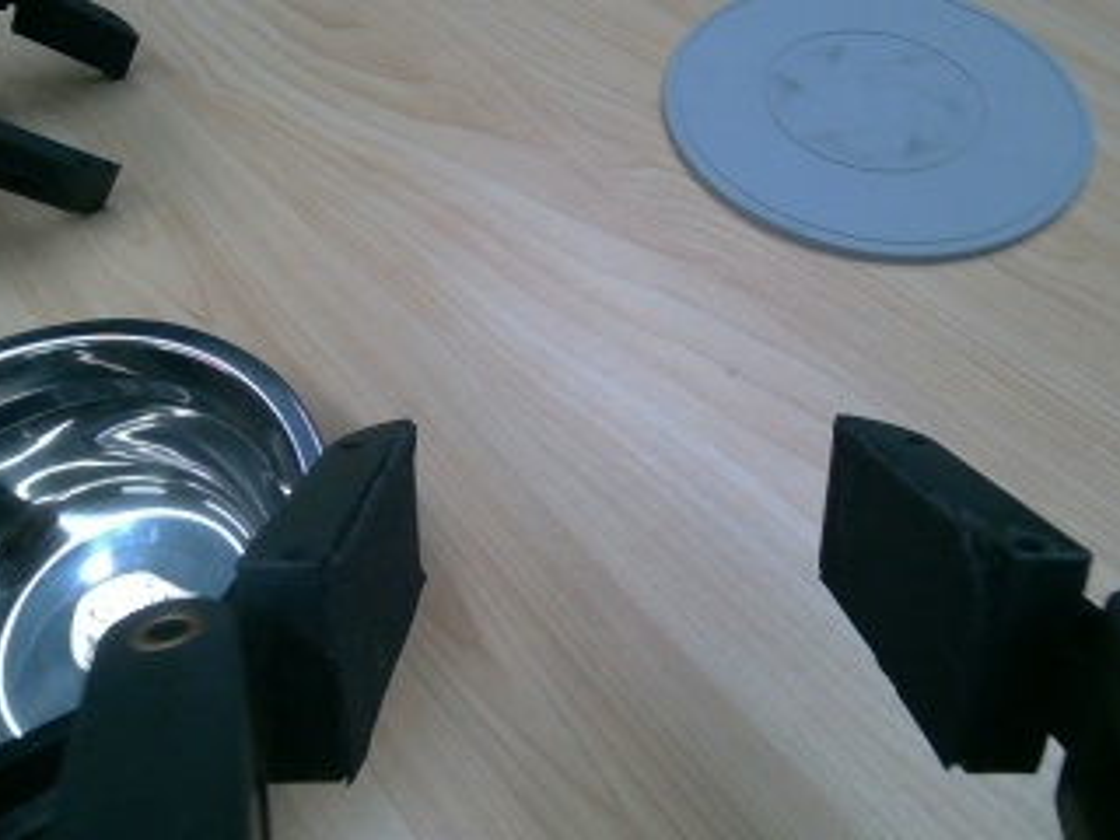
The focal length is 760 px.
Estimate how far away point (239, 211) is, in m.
0.280
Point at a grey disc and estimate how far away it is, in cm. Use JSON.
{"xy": [876, 117], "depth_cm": 28.9}
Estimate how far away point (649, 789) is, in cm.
18.1
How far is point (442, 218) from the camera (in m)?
0.275
